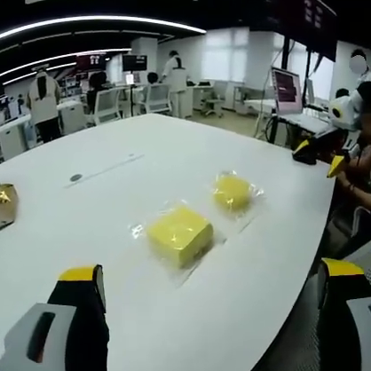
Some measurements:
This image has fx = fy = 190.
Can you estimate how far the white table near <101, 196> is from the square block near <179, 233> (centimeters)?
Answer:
Roughly 25.1 cm.
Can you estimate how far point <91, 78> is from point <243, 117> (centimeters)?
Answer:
Roughly 361.3 cm.
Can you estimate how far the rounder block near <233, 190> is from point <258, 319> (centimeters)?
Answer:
Roughly 25.7 cm.
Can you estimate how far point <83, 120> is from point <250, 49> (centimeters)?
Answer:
Roughly 426.6 cm.
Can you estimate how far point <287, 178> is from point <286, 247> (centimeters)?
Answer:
Roughly 26.2 cm.
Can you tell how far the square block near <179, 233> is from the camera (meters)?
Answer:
Roughly 0.282 m.
